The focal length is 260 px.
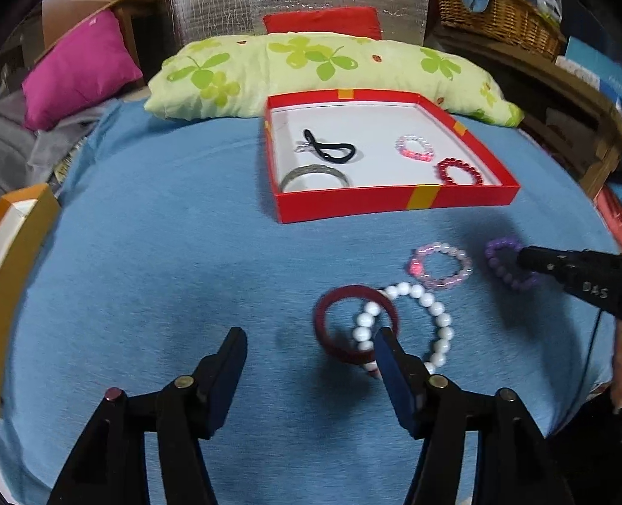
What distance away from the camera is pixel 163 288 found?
169 millimetres

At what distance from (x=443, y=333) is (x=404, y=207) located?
11.6 cm

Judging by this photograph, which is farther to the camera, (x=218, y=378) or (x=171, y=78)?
(x=171, y=78)

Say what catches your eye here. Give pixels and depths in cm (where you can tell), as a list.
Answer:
- black hair tie (329, 149)
- green-patterned pillow (309, 70): 34.4 cm
- wicker basket (503, 16)
- purple bracelet (503, 258)
- pink bead bracelet (415, 147)
- dark red bangle (338, 314)

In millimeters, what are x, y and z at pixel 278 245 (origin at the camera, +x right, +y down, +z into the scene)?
(-25, -6, 193)

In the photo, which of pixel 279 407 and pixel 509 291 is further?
pixel 509 291

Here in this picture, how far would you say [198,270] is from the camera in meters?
0.18

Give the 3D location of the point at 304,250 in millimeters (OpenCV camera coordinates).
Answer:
(-5, -2, 189)

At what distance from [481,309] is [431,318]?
0.04 metres

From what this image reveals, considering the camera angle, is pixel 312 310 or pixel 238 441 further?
pixel 312 310

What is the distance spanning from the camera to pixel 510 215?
21.5 centimetres

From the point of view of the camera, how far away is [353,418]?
11.9cm

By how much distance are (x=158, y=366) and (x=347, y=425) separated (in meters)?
0.12

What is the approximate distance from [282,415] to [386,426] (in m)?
0.06

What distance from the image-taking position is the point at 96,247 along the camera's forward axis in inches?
7.90

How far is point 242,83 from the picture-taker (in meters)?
0.33

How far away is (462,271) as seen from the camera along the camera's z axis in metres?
0.17

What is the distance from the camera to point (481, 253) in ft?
0.60
